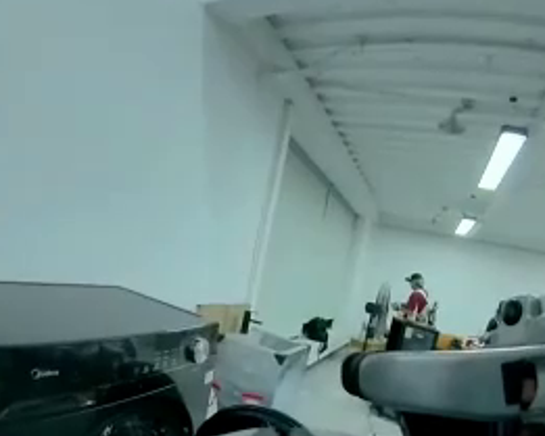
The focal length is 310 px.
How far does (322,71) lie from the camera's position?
2.399 meters

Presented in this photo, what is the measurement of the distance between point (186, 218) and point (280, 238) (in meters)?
1.420

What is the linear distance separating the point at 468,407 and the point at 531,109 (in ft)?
9.005

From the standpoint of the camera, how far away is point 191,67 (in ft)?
5.274

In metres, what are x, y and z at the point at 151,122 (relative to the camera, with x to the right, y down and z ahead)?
(-0.563, -0.461, 1.432)

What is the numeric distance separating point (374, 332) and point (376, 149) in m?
2.497

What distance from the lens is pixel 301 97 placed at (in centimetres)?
261.4

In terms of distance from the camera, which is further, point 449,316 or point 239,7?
point 449,316

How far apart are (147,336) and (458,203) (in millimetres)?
4790

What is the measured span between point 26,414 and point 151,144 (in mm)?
1283

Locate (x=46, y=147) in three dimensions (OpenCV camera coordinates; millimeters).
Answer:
(-815, -284, 1020)

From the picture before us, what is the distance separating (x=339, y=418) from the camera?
241.9 cm

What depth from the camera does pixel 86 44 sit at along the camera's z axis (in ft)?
3.592

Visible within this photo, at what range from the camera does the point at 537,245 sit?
4.574 metres

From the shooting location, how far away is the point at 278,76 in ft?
7.276

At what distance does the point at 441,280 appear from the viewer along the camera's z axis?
16.655ft

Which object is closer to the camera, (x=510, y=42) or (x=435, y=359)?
(x=435, y=359)

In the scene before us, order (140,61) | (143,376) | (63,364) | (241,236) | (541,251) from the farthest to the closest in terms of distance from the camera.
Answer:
(541,251) → (241,236) → (140,61) → (143,376) → (63,364)

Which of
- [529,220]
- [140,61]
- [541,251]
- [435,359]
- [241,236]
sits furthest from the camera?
[541,251]

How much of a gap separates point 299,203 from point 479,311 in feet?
13.045

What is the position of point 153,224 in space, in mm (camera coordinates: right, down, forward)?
(-585, 21, 1504)

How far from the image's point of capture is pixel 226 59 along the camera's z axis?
1.842 meters

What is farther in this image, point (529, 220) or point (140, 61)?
point (529, 220)
